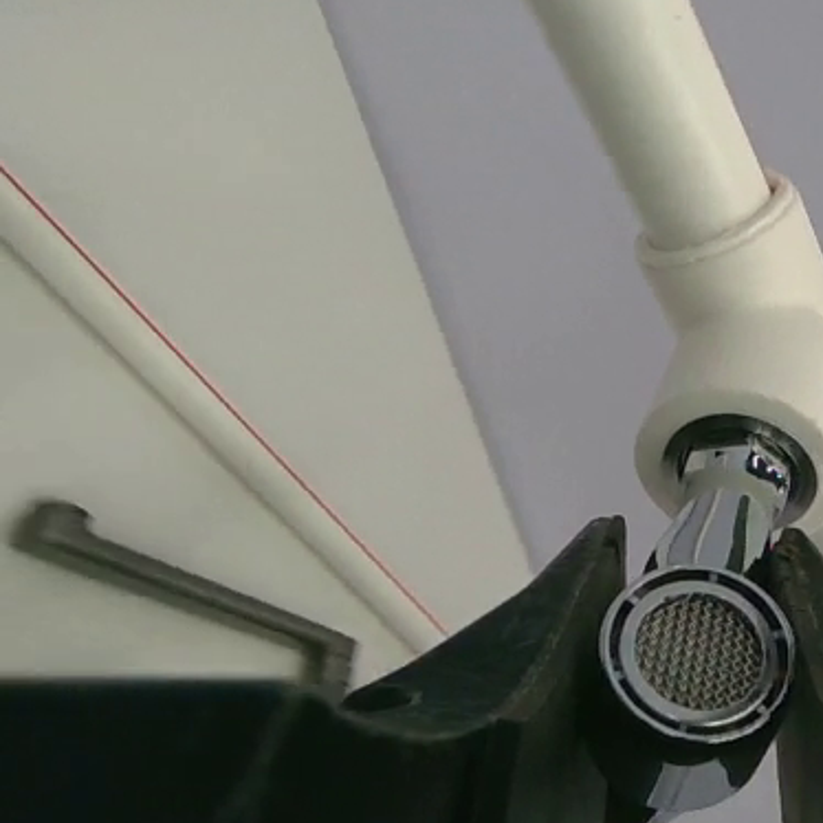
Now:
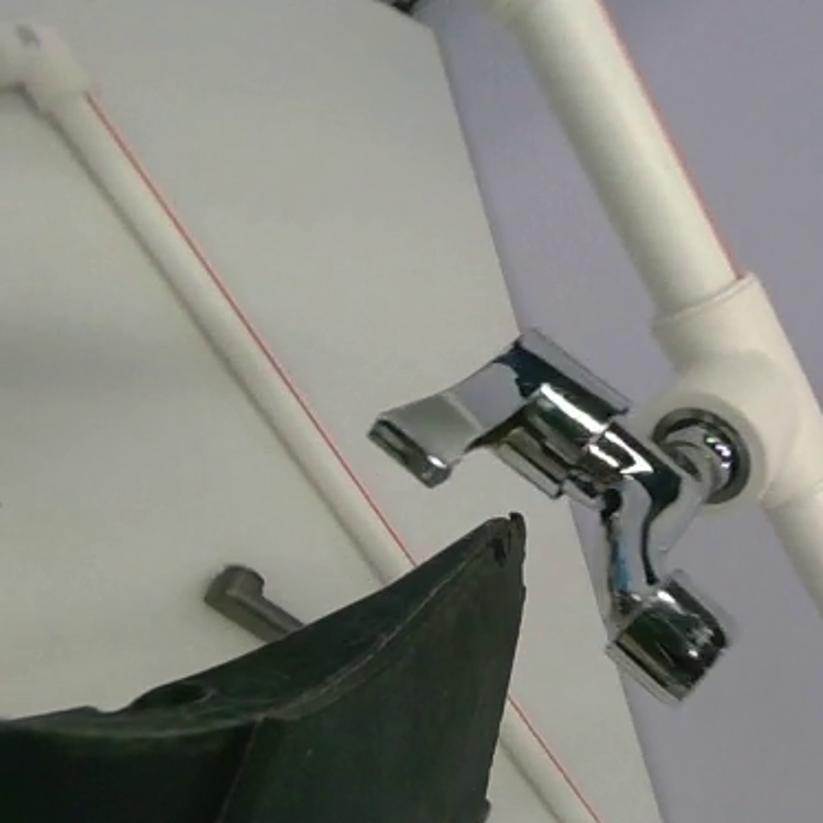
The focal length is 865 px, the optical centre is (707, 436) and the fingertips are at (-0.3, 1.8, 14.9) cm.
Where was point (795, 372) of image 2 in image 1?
out of view
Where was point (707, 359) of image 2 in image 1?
[736, 321]
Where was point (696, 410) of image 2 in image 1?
[744, 420]
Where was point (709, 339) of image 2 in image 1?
[740, 292]
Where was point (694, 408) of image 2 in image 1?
[740, 416]
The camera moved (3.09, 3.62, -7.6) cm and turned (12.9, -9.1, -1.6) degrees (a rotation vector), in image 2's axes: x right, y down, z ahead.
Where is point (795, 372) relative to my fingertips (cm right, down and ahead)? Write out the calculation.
Match in image 1: out of view, so can't triangulate
Depth: about 24.7 cm
Right of the camera = (x - centre x) * depth / focal length = (795 - 707) * 24.7 / 865 = 2.5 cm
Down from the camera = (y - centre y) * depth / focal length = (372 - 436) * 24.7 / 865 = -1.8 cm
Offset = (right, down, depth) - fingertips = (2.5, -1.8, 24.7) - (-0.3, 1.8, 14.9) = (2.8, -3.6, 9.8) cm
Between the fingers? no
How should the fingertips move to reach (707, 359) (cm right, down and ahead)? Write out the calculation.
Match in image 1: (736, 321)
Lens distortion: small
Without the rotation = (736, 321) rotated by (-12.9, 9.1, 1.6) degrees = (876, 520)
Parallax in x = 876 - 707 = 169 px
Pixels from centre = 876 - 707 = 169 px
Depth = (focal length * move right - pixels from centre * move ahead) / parallax = (865 * 3.09 - 169 * (-7.6)) / 169 = (2672.85 - (-1284.4)) / 169 = 3957.25 / 169 = 23.4 cm
Right of the camera = (x - centre x) * depth / focal length = (707 - 707) * 23.4 / 865 = 0.0 cm
Down from the camera = (y - centre y) * depth / focal length = (359 - 436) * 23.4 / 865 = -2.1 cm
Offset = (right, down, depth) - fingertips = (0.0, -2.1, 23.4) - (-0.3, 1.8, 14.9) = (0.3, -3.9, 8.5) cm
Between the fingers? no
